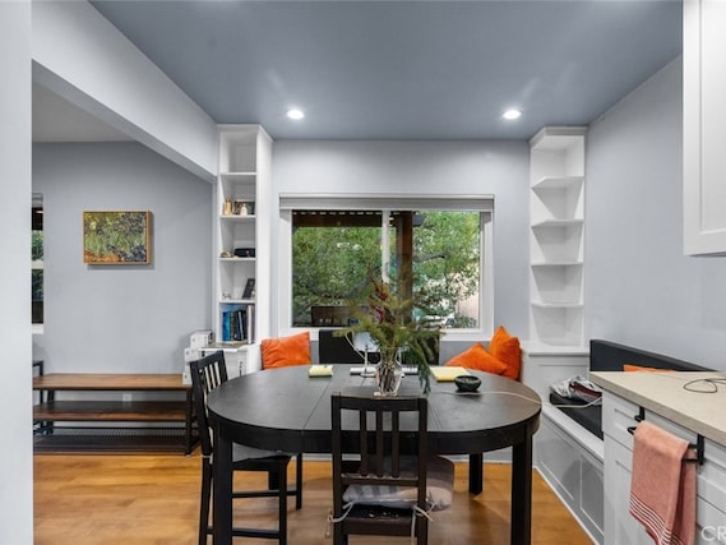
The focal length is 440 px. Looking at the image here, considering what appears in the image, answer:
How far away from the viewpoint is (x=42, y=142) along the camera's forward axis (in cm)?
408

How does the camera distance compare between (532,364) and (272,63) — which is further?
(532,364)

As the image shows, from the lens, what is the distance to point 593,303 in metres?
3.38

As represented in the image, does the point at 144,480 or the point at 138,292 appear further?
the point at 138,292

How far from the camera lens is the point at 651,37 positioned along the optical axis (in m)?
2.18

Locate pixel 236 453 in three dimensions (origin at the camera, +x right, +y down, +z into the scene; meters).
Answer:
(-0.62, 0.89, 2.18)

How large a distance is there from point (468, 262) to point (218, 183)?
231 centimetres

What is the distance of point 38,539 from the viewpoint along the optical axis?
2.38 metres

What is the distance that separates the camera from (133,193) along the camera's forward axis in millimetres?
4059

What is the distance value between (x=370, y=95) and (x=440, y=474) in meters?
2.31

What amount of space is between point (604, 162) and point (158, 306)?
3920 mm

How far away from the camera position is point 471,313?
13.4 ft

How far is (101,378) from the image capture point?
3881 millimetres

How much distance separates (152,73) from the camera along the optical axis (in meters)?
2.62

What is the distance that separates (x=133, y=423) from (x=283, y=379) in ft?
7.64

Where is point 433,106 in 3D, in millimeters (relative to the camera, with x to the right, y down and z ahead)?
(498, -1171, 3084)

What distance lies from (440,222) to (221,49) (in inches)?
92.1

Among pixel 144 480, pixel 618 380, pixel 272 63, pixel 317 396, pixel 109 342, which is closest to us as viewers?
pixel 618 380

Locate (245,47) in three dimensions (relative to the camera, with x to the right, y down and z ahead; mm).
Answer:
(-619, -1190, 2355)

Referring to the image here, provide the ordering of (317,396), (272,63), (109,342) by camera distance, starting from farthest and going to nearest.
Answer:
(109,342) → (272,63) → (317,396)

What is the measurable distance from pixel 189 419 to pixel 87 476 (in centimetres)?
71

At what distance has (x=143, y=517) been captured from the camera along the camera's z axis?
8.41 ft
